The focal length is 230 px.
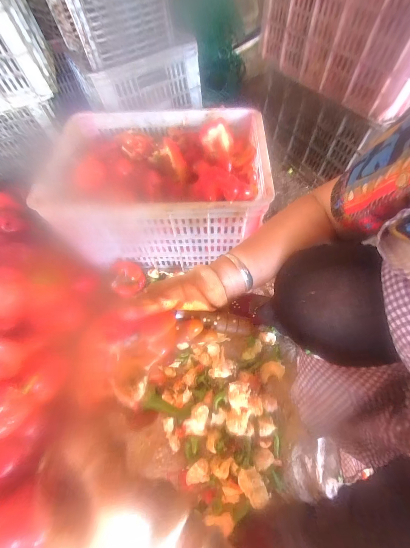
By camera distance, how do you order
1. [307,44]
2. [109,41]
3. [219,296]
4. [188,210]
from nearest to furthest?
[219,296]
[188,210]
[307,44]
[109,41]

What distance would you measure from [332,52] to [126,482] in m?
0.90

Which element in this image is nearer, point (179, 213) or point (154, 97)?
point (179, 213)

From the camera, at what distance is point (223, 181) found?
475mm

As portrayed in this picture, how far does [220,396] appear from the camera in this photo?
1.619 feet

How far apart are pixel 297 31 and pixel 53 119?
0.79 meters

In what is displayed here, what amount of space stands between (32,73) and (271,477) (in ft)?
3.88

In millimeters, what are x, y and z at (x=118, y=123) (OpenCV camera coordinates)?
(-243, -422, 646)

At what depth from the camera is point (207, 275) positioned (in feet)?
0.90

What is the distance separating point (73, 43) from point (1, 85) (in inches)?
16.78

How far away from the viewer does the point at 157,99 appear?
2.497 ft

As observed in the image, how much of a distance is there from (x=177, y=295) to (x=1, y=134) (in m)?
0.91

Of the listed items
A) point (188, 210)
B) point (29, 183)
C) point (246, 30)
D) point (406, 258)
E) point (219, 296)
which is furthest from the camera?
point (246, 30)

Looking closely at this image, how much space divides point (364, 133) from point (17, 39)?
94.0 cm

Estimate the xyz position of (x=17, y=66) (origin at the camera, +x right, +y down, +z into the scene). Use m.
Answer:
(-0.516, -0.569, 0.632)

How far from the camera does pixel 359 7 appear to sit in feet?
1.61

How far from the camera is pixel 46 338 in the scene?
1.811 ft

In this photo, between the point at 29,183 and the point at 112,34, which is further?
the point at 29,183

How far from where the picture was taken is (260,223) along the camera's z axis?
53.2cm

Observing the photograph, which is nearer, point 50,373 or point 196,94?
point 50,373

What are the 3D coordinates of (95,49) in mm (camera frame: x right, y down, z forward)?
(-319, -657, 673)

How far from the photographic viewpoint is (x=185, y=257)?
0.66 metres

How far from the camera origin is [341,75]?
59.5 centimetres
